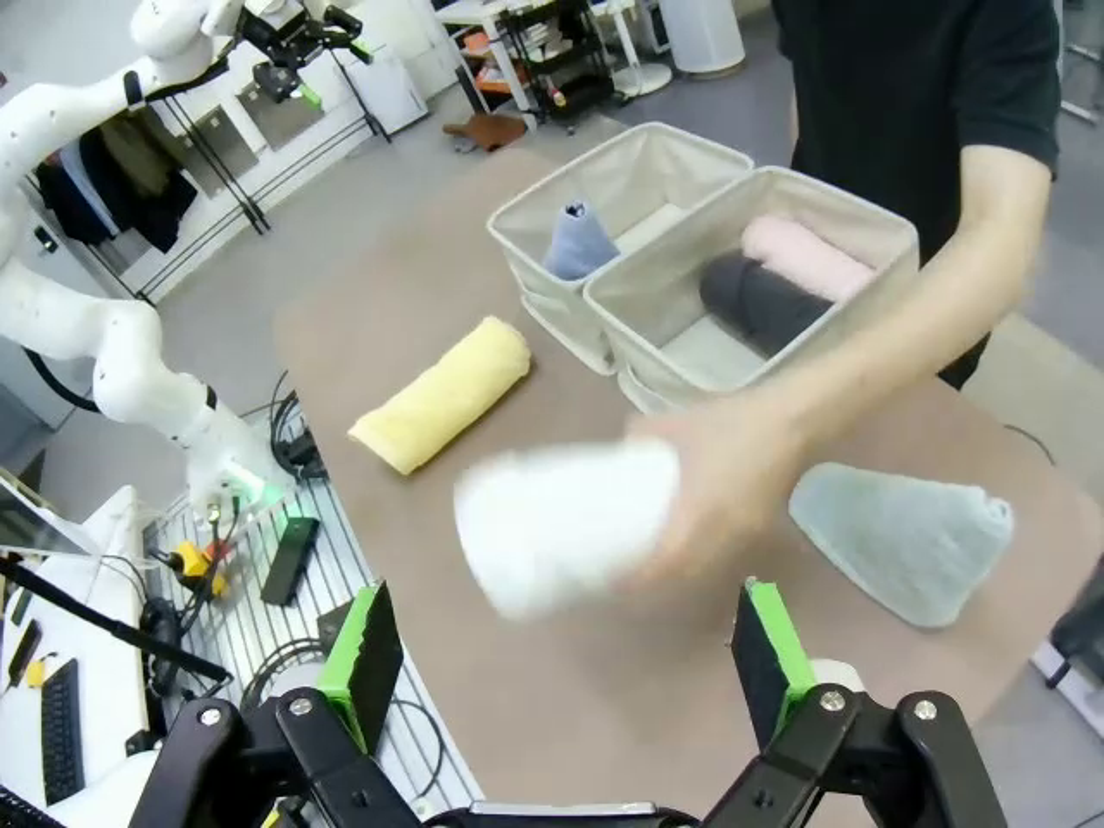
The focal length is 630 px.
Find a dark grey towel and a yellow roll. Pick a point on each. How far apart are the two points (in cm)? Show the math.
Dark grey towel: at (765, 309), depth ≈ 60.5 cm
Yellow roll: at (423, 418), depth ≈ 70.1 cm
Difference across the image ≈ 37.9 cm
Depth difference = 70.1 − 60.5 = 9.6 cm
Total distance = √(difference across the image² + depth difference²) = √(37.9² + 9.6²) = 39.1 cm
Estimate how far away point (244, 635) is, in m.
0.874
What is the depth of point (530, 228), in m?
0.792
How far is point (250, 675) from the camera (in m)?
0.823
